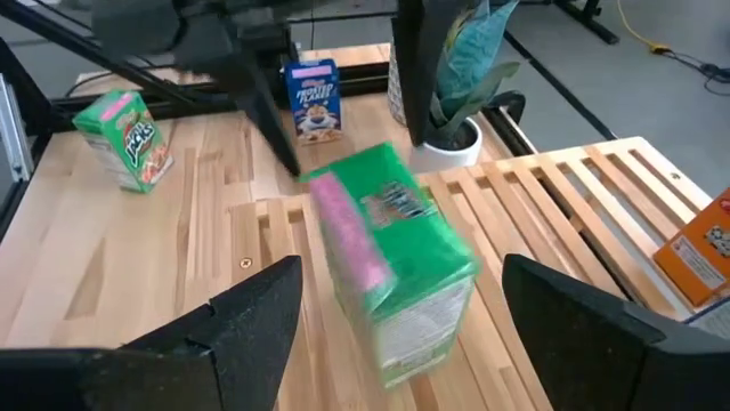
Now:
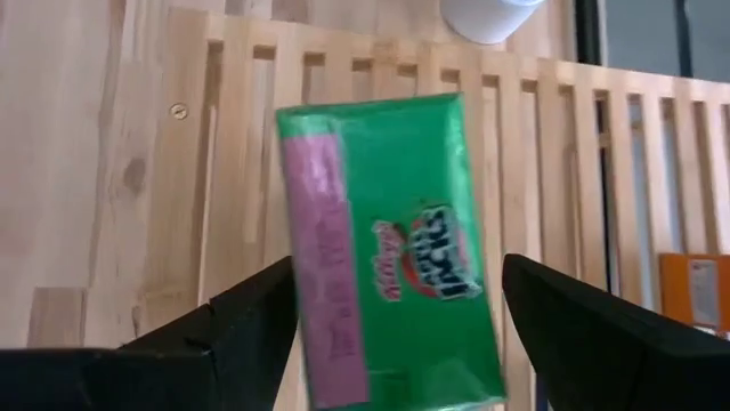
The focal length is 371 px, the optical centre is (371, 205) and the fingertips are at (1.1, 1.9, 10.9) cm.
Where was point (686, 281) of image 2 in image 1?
[681, 262]
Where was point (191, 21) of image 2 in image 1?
[245, 210]
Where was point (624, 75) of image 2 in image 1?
[546, 156]
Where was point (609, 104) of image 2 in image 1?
[546, 175]
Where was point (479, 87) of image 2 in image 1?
[449, 194]
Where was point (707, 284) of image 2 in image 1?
[695, 255]
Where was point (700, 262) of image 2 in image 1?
[677, 241]
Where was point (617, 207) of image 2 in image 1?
[596, 236]
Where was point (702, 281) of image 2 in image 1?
[690, 255]
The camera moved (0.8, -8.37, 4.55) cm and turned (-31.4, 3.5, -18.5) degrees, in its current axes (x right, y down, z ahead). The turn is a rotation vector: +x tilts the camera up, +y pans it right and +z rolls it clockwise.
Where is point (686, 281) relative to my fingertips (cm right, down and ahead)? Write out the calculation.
Same point in image 1: (681, 262)
Lens distortion: small
Corrected for the turn = (681, 262) rotated by (31.4, -3.5, 18.5) degrees = (644, 149)
Shift in y = 149 - 281 = -132 px
Pixels from centre = 149 - 205 = -56 px
Depth = (focal length * move down - pixels from centre * move ahead) / shift = (371 * (-8.37) - (-56) * 4.55) / (-132) = (-3105.27 - (-254.8)) / (-132) = -2850.47 / (-132) = 21.6 cm
Right of the camera ~ 18.5 cm
Down from the camera ~ 4.5 cm
Offset = (right, down, depth) - fingertips = (18.5, 4.5, 21.6) - (1.1, 1.9, 10.9) = (17.4, 2.6, 10.7) cm
Between the fingers? no
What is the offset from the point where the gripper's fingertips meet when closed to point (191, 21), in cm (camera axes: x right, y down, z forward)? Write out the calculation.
Same point in image 1: (245, 210)
Lens distortion: small
Corrected for the turn = (245, 210) rotated by (31.4, -3.5, 18.5) degrees = (235, -73)
Shift in y = -73 - 21 = -94 px
Pixels from centre = -73 - 205 = -278 px
Depth = (focal length * move down - pixels from centre * move ahead) / shift = (371 * (-8.37) - (-278) * 4.55) / (-94) = (-3105.27 - (-1264.9)) / (-94) = -1840.37 / (-94) = 19.6 cm
Right of the camera ~ -9.7 cm
Down from the camera ~ -9.8 cm
Offset = (right, down, depth) - fingertips = (-9.7, -9.8, 19.6) - (1.1, 1.9, 10.9) = (-10.8, -11.7, 8.7) cm
Between the fingers? no
